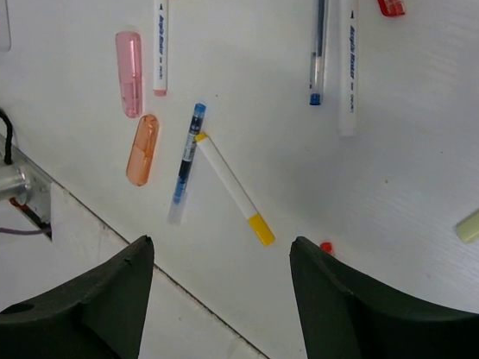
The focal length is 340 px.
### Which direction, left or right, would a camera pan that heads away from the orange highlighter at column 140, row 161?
Right.

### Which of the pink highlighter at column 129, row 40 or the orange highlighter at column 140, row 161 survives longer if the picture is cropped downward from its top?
The orange highlighter.

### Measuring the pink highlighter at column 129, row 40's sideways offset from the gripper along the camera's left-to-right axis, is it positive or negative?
Negative.

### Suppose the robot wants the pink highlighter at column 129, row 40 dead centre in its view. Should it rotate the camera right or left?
Left.

